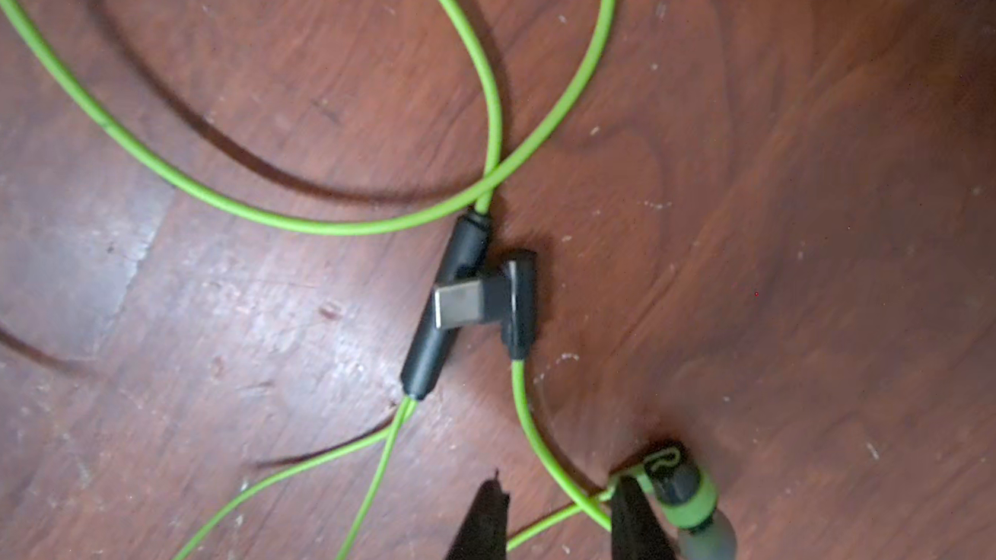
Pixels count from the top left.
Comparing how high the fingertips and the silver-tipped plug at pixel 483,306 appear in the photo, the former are lower.
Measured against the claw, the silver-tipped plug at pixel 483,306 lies left.
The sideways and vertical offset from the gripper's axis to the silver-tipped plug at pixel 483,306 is 0.015 m left and 0.033 m up.
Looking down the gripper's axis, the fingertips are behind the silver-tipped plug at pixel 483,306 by 0.014 m.
